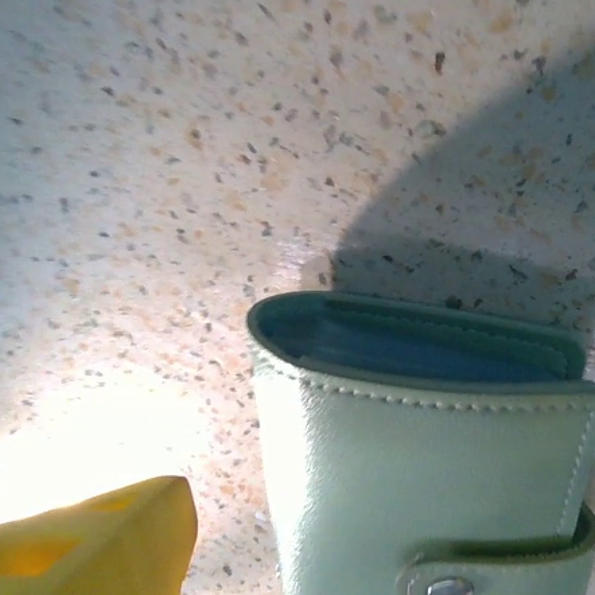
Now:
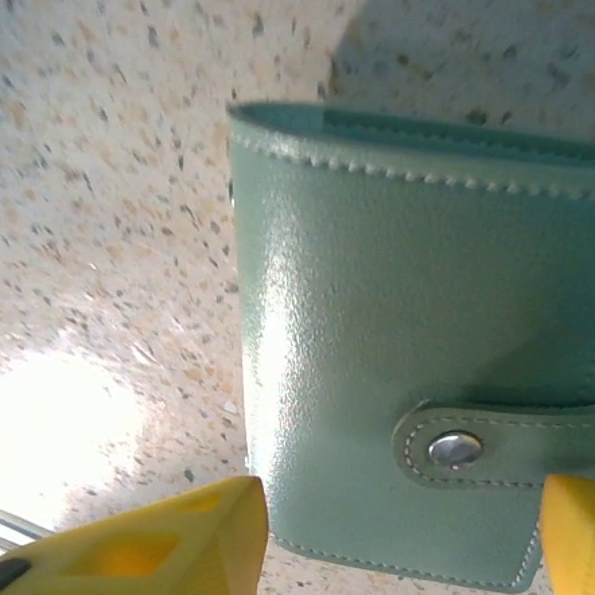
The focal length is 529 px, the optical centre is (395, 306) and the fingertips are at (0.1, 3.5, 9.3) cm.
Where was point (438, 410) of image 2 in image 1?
[432, 564]
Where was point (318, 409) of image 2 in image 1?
[329, 560]
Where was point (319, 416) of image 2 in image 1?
[330, 564]
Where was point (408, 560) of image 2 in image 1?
out of view
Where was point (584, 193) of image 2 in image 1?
[534, 406]
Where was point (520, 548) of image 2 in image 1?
out of view
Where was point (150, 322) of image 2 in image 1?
[187, 448]
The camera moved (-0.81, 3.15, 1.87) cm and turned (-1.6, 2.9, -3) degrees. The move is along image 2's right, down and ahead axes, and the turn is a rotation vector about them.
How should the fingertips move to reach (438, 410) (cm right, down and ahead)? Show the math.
Match in image 1: (432, 564)
Lens distortion: small
Without the rotation = (432, 564) rotated by (1.6, -2.9, 3) degrees = (392, 546)
Shift in y = 546 - 410 = 136 px
Pixels from centre = 546 - 306 = 240 px
Depth = (focal length · move down - pixels from centre · move ahead) / shift = (529 · 3.15 - 240 · 1.87) / 136 = (1666.35 - 448.8) / 136 = 1217.55 / 136 = 9.0 cm
Right of the camera = (x - centre x) · depth / focal length = (438 - 395) · 9.0 / 529 = 0.7 cm
Down from the camera = (y - centre y) · depth / focal length = (410 - 306) · 9.0 / 529 = 1.8 cm
From the fingertips = (right, down, depth) - fingertips = (0.7, 1.8, 9.0) - (0.1, 3.5, 9.3) = (0.6, -1.7, -0.3) cm
Between the fingers? maybe
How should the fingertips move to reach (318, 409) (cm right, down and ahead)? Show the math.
Match in image 1: (329, 560)
Lens distortion: small
Without the rotation = (329, 560) rotated by (1.6, -2.9, 3) degrees = (290, 540)
Shift in y = 540 - 409 = 131 px
Pixels from centre = 540 - 306 = 234 px
Depth = (focal length · move down - pixels from centre · move ahead) / shift = (529 · 3.15 - 234 · 1.87) / 131 = (1666.35 - 437.58) / 131 = 1228.77 / 131 = 9.4 cm
Right of the camera = (x - centre x) · depth / focal length = (318 - 395) · 9.4 / 529 = -1.4 cm
Down from the camera = (y - centre y) · depth / focal length = (409 - 306) · 9.4 / 529 = 1.8 cm
From the fingertips = (right, down, depth) - fingertips = (-1.4, 1.8, 9.4) - (0.1, 3.5, 9.3) = (-1.5, -1.7, 0.1) cm
Between the fingers? maybe
